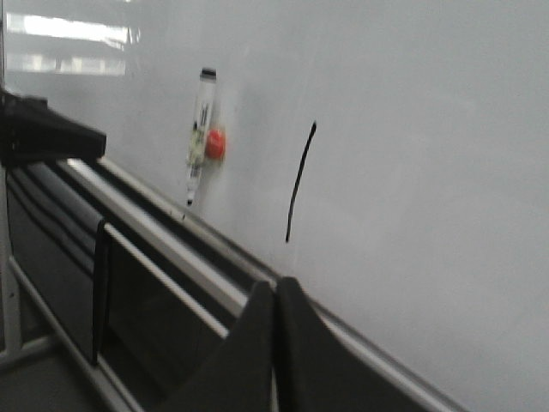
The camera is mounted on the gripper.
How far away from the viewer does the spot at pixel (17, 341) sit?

114 centimeters

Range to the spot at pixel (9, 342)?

112 centimeters

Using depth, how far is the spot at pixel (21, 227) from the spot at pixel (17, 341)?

45 centimeters

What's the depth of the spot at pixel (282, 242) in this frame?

37 centimeters

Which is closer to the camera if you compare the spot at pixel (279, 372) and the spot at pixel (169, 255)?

the spot at pixel (279, 372)

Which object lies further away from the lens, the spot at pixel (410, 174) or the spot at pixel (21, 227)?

the spot at pixel (21, 227)

